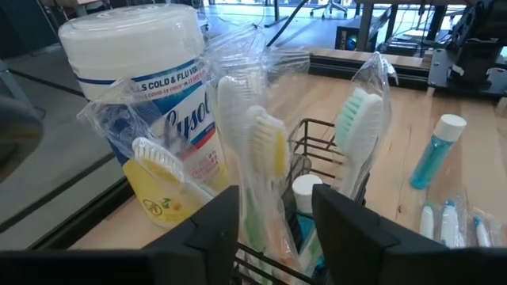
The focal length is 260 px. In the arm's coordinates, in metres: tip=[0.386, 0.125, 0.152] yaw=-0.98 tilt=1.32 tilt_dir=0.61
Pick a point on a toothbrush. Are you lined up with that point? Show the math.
Toothbrush: at (360, 117)
Going straight down, the gripper lands at: (278, 189)
Offset right in the picture ≈ 0.035 m
Offset up in the picture ≈ 0.013 m
Picture right, in the arm's axes = (cos(yaw), sin(yaw)) = (cos(-0.98), sin(-0.98)) = (0.557, -0.830)
Picture up, in the arm's axes = (-sin(yaw), cos(yaw)) = (0.830, 0.557)
Move = offset right × picture right + offset up × picture up = 0.035 × (0.557, -0.830) + 0.013 × (0.830, 0.557) = (0.030, -0.022) m
New position = tip + move = (0.386, 0.125) + (0.030, -0.022) = (0.416, 0.103) m
Distance to move = √(0.030² + (-0.022)²) = 0.037 m
Lined up (within 0.02 m)? 0.037 ≥ 0.02, so no
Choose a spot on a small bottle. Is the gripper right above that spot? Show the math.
Small bottle: at (451, 125)
Going straight down, the gripper lands at: (278, 189)
Offset right in the picture ≈ 0.183 m
Offset up in the picture ≈ 0.142 m
Picture right, in the arm's axes = (cos(yaw), sin(yaw)) = (cos(-0.98), sin(-0.98)) = (0.557, -0.830)
Picture up, in the arm's axes = (-sin(yaw), cos(yaw)) = (0.830, 0.557)
Move = offset right × picture right + offset up × picture up = 0.183 × (0.557, -0.830) + 0.142 × (0.830, 0.557) = (0.220, -0.073) m
New position = tip + move = (0.386, 0.125) + (0.220, -0.073) = (0.606, 0.052) m
Distance to move = √(0.220² + (-0.073)²) = 0.232 m
Lined up (within 0.02 m)? 0.232 ≥ 0.02, so no
